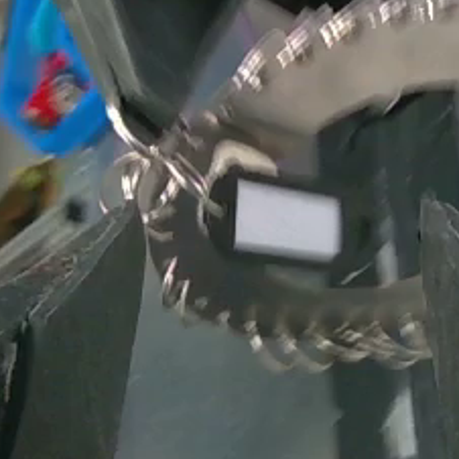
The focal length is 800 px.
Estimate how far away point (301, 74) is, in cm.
17.7
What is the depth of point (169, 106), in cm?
17.7
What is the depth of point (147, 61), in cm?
18.1
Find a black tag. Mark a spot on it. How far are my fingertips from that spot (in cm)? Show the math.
Where the fingertips would meet: pixel (281, 219), depth: about 14.9 cm
Black tag: pixel (279, 220), depth: about 16.5 cm
Forward = object depth - fingertip depth = 16.5 - 14.9 = 1.6 cm
Right of the fingertips: about -0.1 cm
Down from the fingertips: about 0.2 cm
Straight-line distance = sqrt(forward^2 + right^2 + down^2) = sqrt(1.6^2 + (-0.1)^2 + 0.2^2) = 1.6 cm
